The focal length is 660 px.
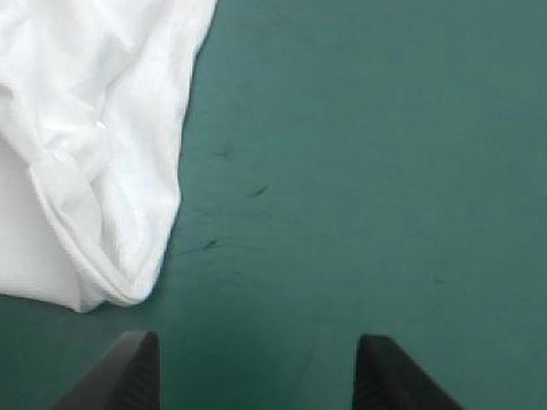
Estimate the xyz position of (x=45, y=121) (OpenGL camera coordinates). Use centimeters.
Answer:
(-9.5, 3.5, -27.5)

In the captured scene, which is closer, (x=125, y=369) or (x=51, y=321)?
(x=125, y=369)

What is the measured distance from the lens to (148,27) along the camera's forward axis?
29.8 cm

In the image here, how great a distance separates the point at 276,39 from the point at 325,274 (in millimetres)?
111

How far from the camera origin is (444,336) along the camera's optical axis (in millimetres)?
289

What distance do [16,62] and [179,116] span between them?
0.07m

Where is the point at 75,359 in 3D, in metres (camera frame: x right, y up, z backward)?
(-0.082, -0.064, -0.274)

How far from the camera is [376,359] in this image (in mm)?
107

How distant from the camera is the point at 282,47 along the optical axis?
12.11 inches

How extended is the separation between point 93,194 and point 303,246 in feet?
0.30

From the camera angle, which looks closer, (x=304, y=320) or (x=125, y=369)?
(x=125, y=369)

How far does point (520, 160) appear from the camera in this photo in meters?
0.31

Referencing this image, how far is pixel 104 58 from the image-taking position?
0.960ft

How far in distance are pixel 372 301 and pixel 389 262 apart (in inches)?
0.73

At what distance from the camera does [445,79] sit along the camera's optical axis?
1.021ft

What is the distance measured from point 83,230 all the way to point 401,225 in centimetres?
13.6

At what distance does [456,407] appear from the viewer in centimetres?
9.4

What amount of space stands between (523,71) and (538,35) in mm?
20

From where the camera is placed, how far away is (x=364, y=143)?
0.30 m

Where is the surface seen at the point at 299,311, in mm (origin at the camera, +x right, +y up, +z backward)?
(11, -46, -286)
